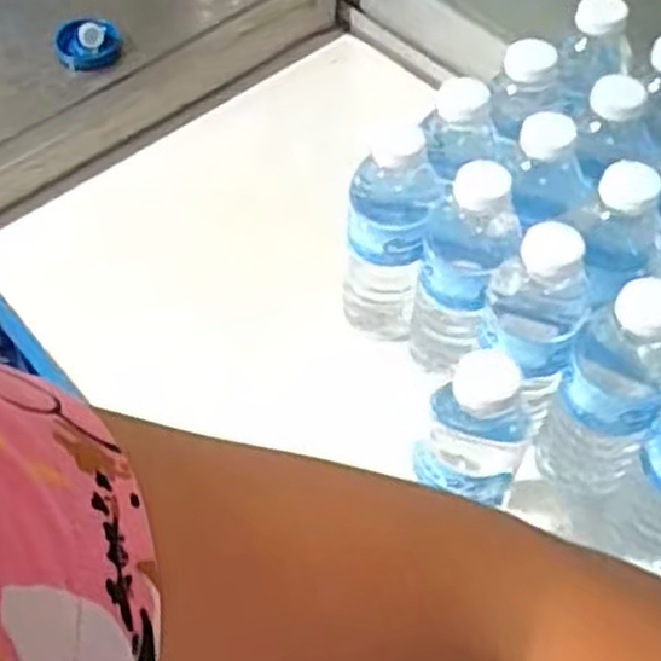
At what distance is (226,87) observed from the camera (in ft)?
2.815

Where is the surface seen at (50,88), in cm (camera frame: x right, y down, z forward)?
(-24.9, -21.5, 82.3)

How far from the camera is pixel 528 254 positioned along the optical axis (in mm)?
537

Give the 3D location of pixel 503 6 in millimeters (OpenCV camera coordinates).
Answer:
(192, -369, 1120)

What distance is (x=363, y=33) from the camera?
3.031 feet

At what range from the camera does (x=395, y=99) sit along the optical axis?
36.91 inches

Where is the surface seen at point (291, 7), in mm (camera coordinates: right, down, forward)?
(-37, -293, 868)

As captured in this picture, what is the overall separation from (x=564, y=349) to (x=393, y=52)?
473 millimetres

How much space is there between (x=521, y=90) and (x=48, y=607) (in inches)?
21.23

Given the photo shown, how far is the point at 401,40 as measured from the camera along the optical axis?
0.927 meters

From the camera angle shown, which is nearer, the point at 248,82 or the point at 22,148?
the point at 22,148

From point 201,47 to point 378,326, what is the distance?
0.327m

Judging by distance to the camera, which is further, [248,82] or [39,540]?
[248,82]

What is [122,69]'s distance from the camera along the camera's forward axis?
821mm

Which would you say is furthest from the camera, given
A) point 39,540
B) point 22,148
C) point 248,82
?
point 248,82

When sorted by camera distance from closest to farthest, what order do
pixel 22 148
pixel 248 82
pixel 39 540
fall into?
pixel 39 540
pixel 22 148
pixel 248 82

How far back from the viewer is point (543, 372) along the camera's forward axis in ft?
1.902

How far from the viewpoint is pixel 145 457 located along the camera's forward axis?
0.791 feet

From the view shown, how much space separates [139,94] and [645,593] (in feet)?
2.131

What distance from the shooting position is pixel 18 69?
0.849 m

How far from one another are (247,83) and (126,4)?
0.185m

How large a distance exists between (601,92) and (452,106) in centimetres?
8.9
